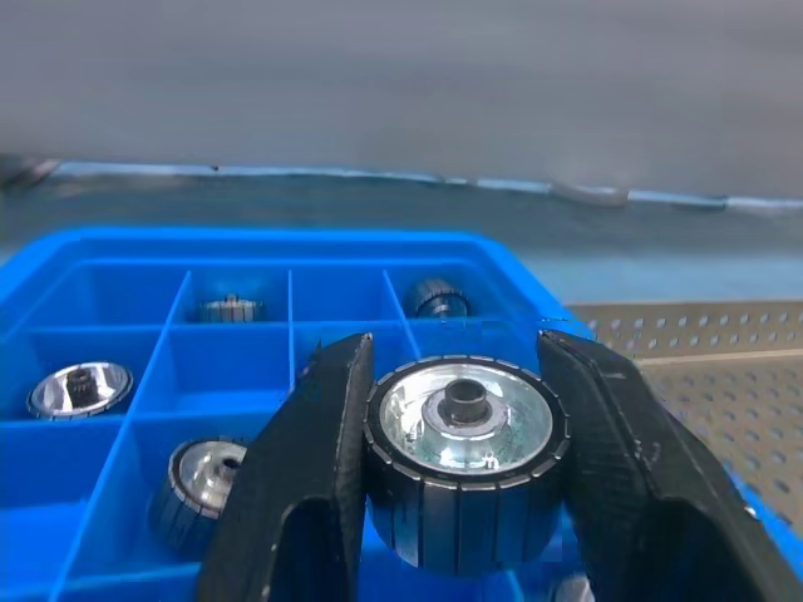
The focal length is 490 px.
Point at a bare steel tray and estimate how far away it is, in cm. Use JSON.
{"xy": [723, 363], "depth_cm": 29.8}
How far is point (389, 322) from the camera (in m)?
0.227
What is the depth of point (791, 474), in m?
0.217
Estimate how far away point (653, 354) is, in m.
0.289
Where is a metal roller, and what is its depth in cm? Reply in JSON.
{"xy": [467, 433], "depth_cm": 7.6}
